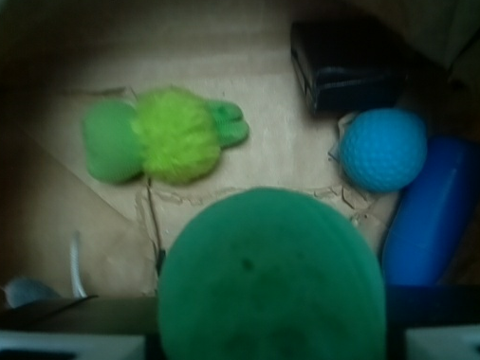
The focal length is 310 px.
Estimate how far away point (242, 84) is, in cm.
16.9
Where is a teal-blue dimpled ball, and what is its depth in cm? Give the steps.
Pixel: (384, 142)
Opposite edges: (340, 150), (426, 150)
Apparent size = 426 - 340 = 86 px
Actual size ≈ 4.1 cm
Depth = focal length · actual size / apparent size = 310 · 4.1 / 86 = 14.8 cm
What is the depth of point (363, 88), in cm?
13.7
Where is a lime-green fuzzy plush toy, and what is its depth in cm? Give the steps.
Pixel: (172, 135)
Opposite edges: (83, 135), (247, 135)
Apparent size = 247 - 83 = 164 px
Actual size ≈ 7.7 cm
Depth = focal length · actual size / apparent size = 310 · 7.7 / 164 = 14.6 cm
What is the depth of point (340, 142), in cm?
16.0
